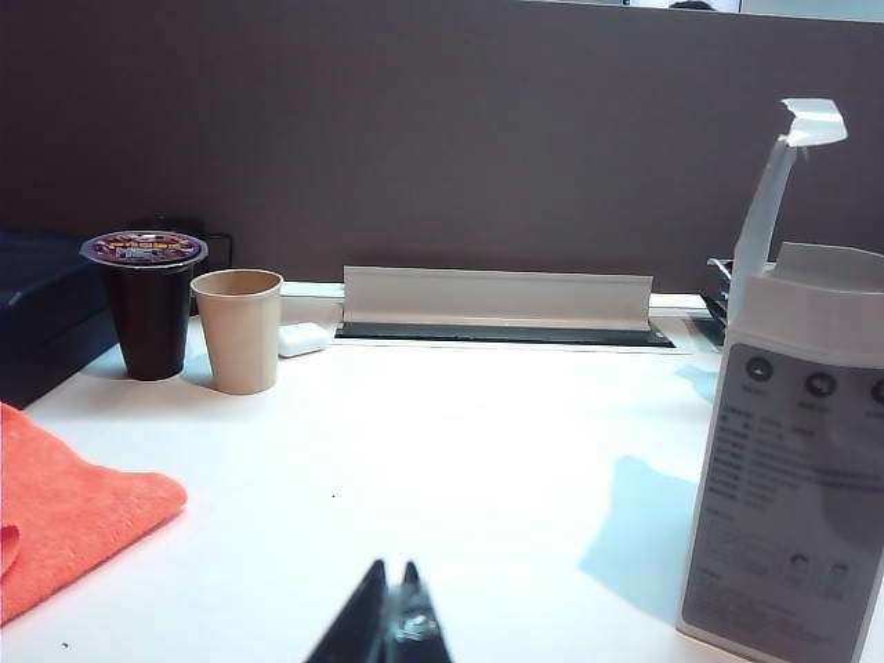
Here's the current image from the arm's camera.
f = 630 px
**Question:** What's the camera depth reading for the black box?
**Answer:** 20.9 inches

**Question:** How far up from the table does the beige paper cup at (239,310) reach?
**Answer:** 3.7 inches

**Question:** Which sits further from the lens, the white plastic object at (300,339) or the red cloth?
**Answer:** the white plastic object

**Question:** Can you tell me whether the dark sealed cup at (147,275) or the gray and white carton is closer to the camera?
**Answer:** the gray and white carton

